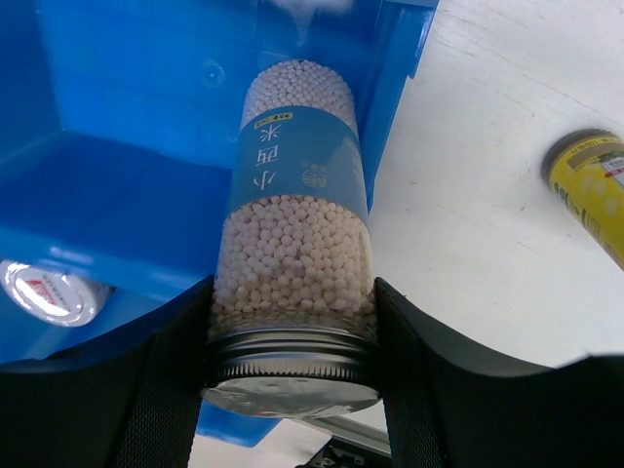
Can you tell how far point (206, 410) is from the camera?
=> 288 mm.
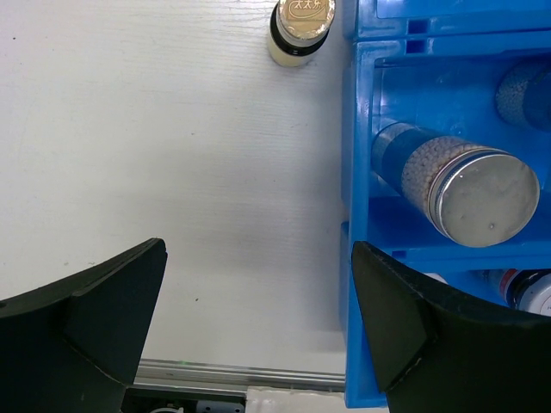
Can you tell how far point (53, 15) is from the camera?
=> 299 mm.
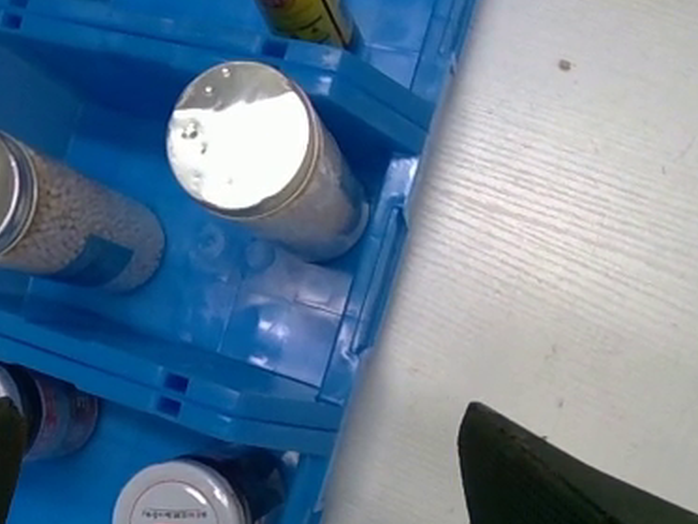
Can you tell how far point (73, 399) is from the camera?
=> 400 mm.
